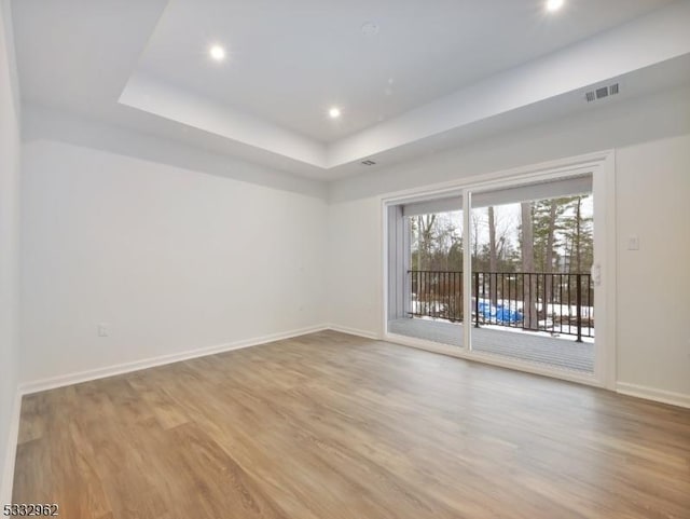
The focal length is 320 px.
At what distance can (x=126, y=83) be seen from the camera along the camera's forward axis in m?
2.53

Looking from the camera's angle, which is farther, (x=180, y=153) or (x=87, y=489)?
(x=180, y=153)

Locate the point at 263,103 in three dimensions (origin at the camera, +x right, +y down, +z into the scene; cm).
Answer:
(-87, -167, 338)

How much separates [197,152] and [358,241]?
8.14 feet

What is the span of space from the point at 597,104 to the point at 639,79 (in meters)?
0.37

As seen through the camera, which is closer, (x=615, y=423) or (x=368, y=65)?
(x=615, y=423)

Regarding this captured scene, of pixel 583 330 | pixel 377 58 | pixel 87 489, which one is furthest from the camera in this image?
pixel 583 330

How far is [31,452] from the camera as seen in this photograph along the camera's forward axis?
72.8 inches

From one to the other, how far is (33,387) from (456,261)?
556cm

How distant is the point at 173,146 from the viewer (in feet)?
11.7

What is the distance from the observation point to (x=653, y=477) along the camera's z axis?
5.33 ft

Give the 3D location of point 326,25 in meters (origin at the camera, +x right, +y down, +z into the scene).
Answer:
(-0.14, -1.69, 2.28)

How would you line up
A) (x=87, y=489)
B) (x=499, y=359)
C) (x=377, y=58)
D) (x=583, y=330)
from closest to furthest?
(x=87, y=489) < (x=377, y=58) < (x=499, y=359) < (x=583, y=330)

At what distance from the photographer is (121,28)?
194 cm

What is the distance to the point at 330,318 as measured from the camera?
17.4ft

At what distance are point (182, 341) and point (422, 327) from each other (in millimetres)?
3732

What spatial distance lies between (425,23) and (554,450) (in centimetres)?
293

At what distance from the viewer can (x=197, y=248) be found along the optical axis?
12.4 ft

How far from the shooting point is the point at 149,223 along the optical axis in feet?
11.1

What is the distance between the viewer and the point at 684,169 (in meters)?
2.45

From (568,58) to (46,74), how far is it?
4027mm

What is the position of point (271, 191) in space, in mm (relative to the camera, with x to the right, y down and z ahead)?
(-1068, -983, 4559)

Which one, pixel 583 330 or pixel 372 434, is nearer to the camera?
pixel 372 434
